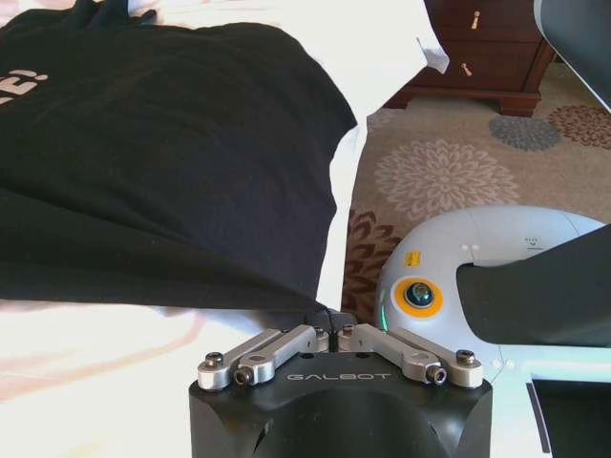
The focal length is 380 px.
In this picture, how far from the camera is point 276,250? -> ~35.2 centimeters.
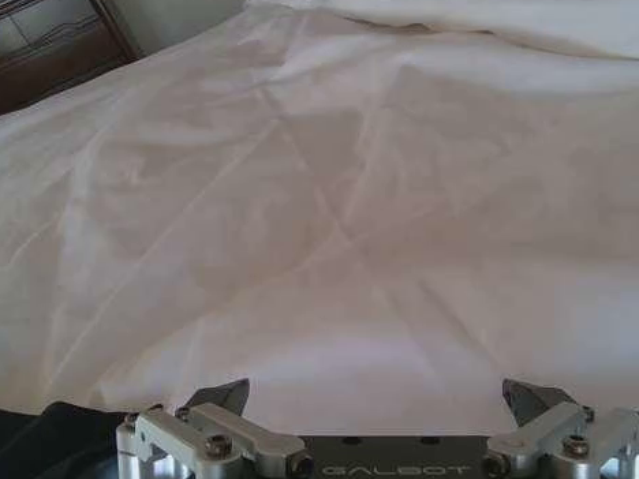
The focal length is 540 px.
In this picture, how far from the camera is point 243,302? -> ~31.3 centimeters.
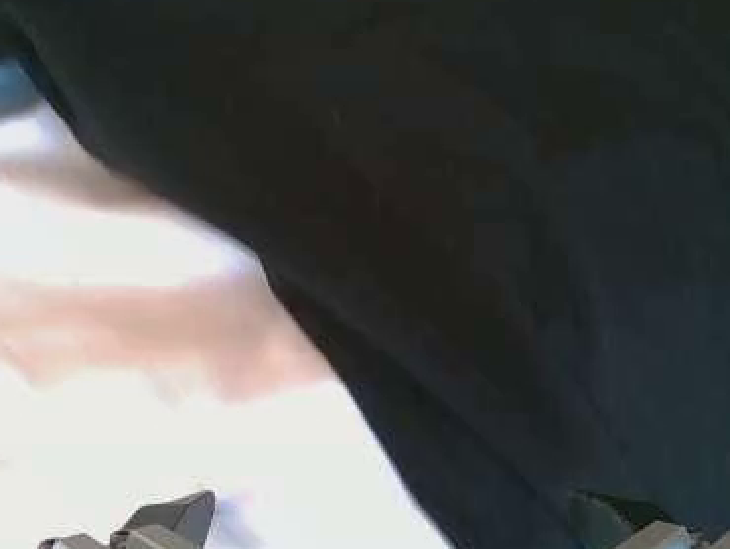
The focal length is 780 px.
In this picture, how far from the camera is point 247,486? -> ~22.3 centimeters.
